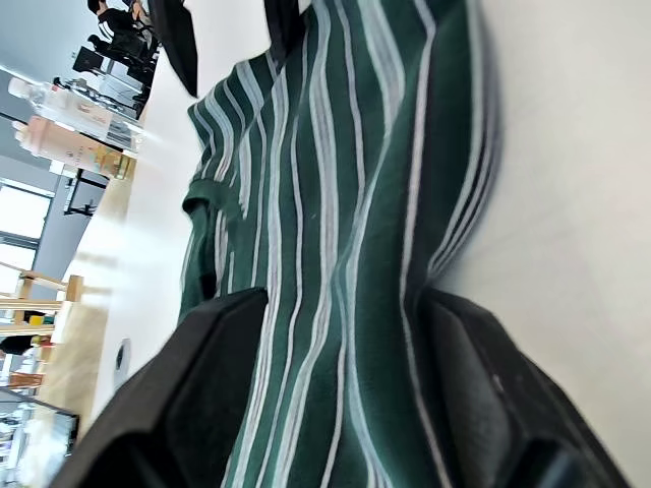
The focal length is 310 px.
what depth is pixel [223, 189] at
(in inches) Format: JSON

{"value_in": 9.0}

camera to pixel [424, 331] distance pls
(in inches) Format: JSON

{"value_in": 3.3}

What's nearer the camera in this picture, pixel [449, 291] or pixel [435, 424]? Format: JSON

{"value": "pixel [435, 424]"}

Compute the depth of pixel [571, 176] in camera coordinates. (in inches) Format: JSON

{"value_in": 3.5}

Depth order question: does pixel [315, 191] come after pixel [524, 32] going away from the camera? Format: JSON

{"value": true}

